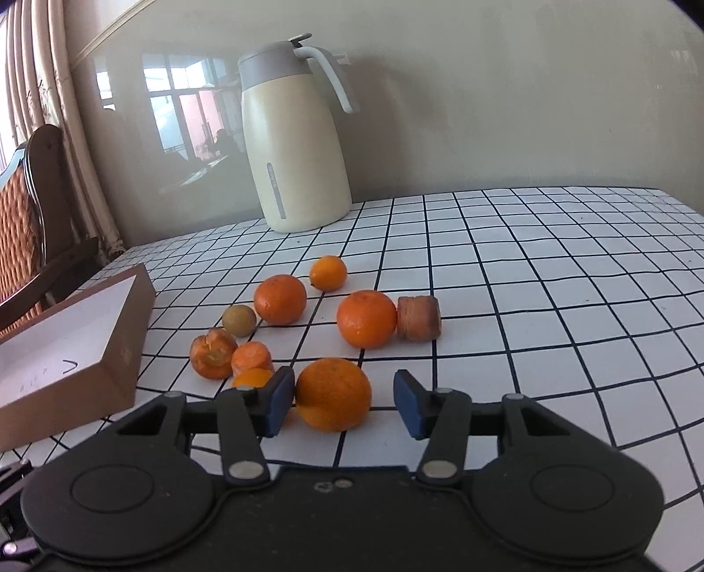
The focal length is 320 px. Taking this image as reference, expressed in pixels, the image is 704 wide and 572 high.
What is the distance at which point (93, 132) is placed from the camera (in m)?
0.550

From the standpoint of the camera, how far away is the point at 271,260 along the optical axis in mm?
387

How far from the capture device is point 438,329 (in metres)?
0.198

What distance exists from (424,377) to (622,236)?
0.979 feet

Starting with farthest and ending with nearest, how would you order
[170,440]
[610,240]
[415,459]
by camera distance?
[610,240]
[415,459]
[170,440]

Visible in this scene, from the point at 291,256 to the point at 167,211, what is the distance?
17.18 inches

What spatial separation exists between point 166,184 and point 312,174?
40.0 centimetres

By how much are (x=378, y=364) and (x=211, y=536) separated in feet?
0.557

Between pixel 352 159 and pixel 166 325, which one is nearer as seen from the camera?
pixel 166 325

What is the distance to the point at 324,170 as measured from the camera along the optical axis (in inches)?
16.38

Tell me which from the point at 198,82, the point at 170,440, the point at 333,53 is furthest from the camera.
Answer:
the point at 198,82

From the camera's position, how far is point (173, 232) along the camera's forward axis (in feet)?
2.166

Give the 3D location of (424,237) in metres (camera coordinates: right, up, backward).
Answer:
(0.088, 0.068, -0.351)

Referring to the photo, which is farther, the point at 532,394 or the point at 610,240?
the point at 610,240

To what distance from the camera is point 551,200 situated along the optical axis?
38.1 cm

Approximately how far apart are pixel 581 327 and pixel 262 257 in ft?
1.152

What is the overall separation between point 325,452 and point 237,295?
21.5cm

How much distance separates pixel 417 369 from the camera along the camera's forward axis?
7.53 inches

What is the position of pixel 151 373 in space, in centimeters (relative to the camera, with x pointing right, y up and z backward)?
(-16.4, -6.3, -23.8)

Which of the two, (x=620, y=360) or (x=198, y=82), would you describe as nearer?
(x=620, y=360)

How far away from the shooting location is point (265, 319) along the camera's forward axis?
0.825 feet

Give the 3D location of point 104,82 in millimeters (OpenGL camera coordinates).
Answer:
(-557, 502, -477)

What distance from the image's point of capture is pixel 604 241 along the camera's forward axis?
0.263 metres
